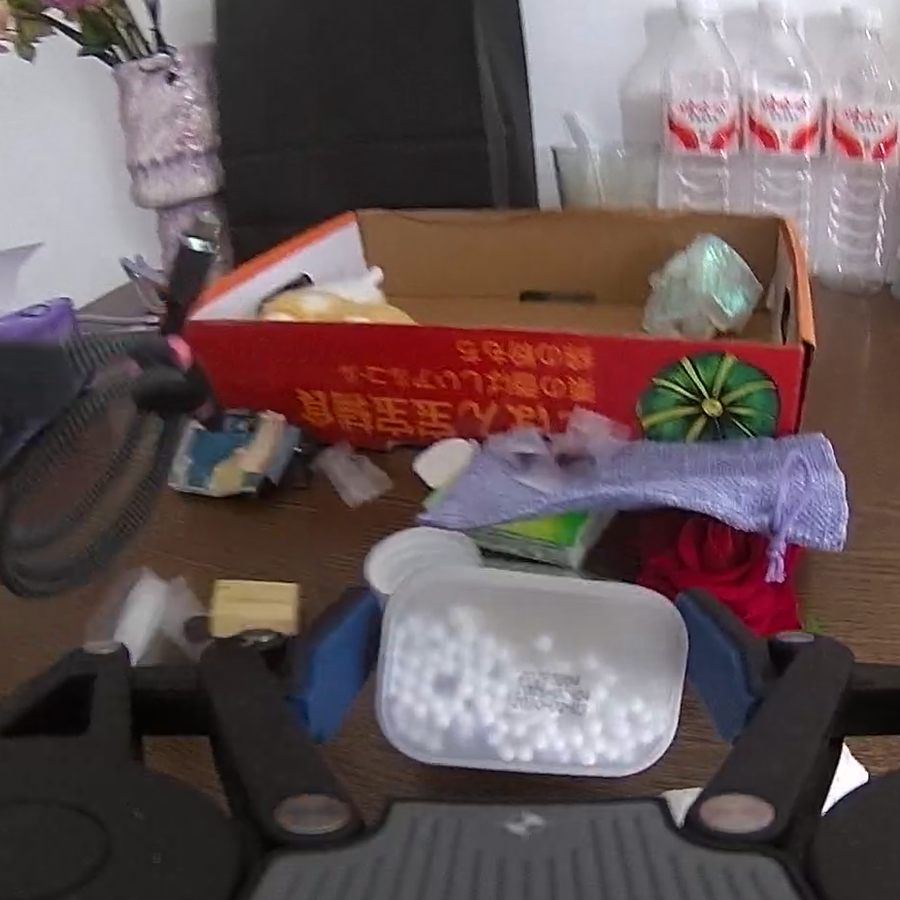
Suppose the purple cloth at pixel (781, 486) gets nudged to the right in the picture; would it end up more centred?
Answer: No.
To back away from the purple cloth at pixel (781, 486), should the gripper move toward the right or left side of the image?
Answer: Left.
